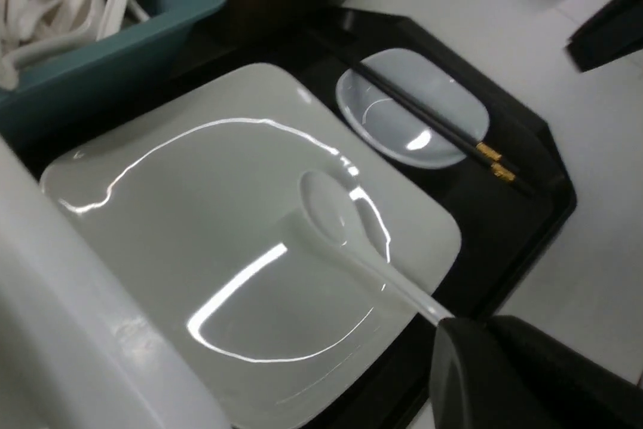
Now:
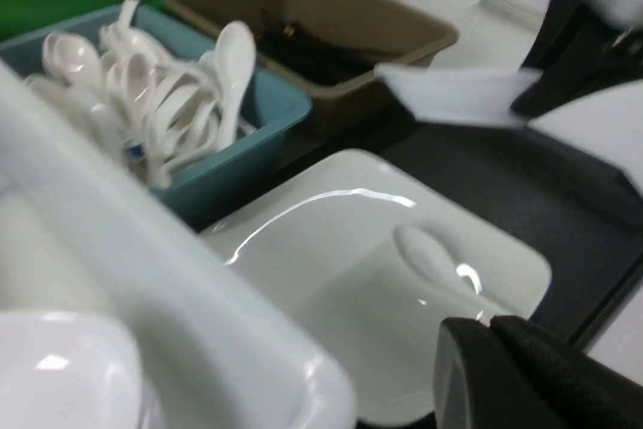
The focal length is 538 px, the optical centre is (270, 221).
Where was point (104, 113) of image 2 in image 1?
out of view
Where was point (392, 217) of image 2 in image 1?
[302, 158]
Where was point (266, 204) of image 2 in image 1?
[151, 124]
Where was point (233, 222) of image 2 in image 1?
[106, 143]
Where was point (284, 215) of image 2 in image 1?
[173, 141]
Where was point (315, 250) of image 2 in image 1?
[208, 191]
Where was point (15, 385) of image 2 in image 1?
out of view
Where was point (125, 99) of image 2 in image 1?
out of view
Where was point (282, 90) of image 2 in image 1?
out of view
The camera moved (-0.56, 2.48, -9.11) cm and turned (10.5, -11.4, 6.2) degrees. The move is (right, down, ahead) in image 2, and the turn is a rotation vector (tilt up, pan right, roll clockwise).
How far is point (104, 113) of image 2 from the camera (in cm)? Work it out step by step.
In image 1: out of view, so can't triangulate
Estimated depth ≈ 47.9 cm
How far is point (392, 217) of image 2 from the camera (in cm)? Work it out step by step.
In image 1: (302, 158)
Lens distortion: small
Without the rotation = (302, 158) rotated by (-10.5, 11.4, -6.2) degrees = (410, 248)
Shift in y = 248 − 217 = 31 px
Pixels from centre = 248 − 221 = 27 px
Depth = (focal length × move down − pixels from centre × move ahead) ÷ shift = (538 × 2.48 − 27 × (-9.11)) ÷ 31 = (1334.24 − (-245.97)) ÷ 31 = 1580.21 ÷ 31 = 51.0 cm
